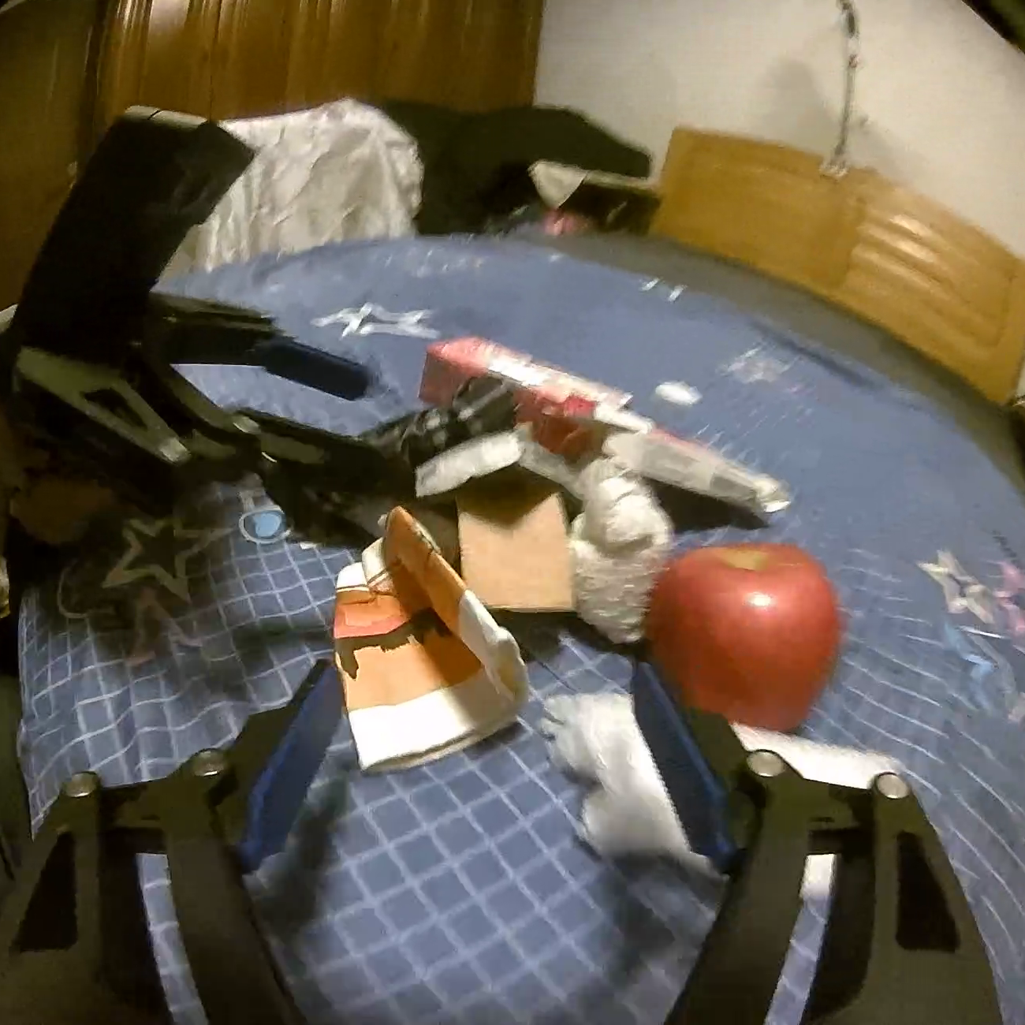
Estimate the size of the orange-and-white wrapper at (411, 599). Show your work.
True span ≈ 8.3 cm
Opposite edges: (389, 514), (452, 752)
Span in the image = √((452 - 389)² + (752 - 514)²) = 246 px
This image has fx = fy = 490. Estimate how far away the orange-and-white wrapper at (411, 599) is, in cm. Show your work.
Depth = focal length × true span / span in the image = 490 × 8.3 / 246 = 16.5 cm
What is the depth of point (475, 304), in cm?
54.5
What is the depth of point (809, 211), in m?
1.082
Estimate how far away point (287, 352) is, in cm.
19.1
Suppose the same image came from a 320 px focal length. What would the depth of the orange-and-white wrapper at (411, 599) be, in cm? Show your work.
Depth = focal length × true span / span in the image = 320 × 8.3 / 246 = 10.8 cm
